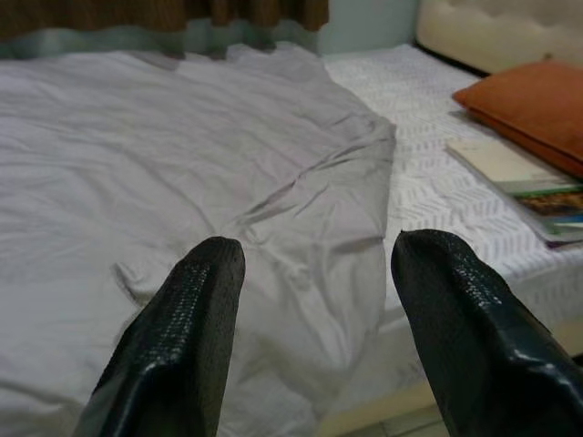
depth to the blanket at <165, 174>: 60 cm
depth to pixel <274, 195>: 50 cm
depth to pixel <207, 15>: 100 cm
depth to the books at <528, 182>: 61 cm
depth to pixel <278, 243>: 42 cm
depth to pixel <273, 373>: 35 cm
